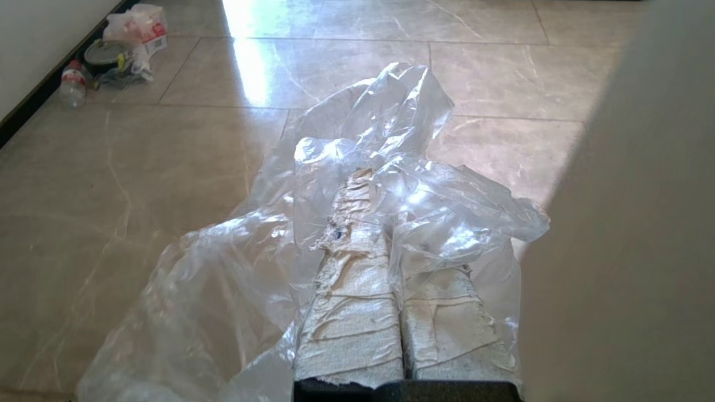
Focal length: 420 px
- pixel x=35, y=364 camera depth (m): 0.72
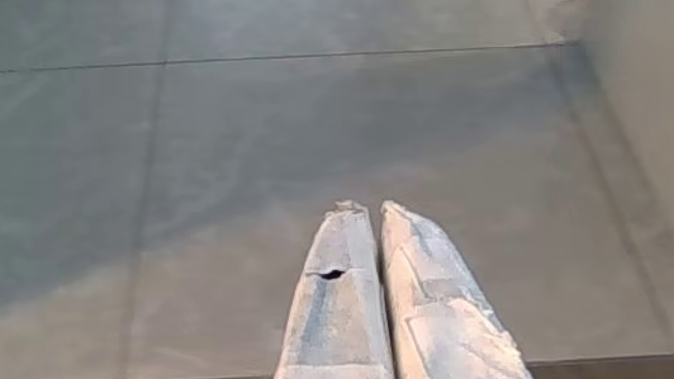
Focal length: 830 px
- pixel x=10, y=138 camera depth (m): 1.17
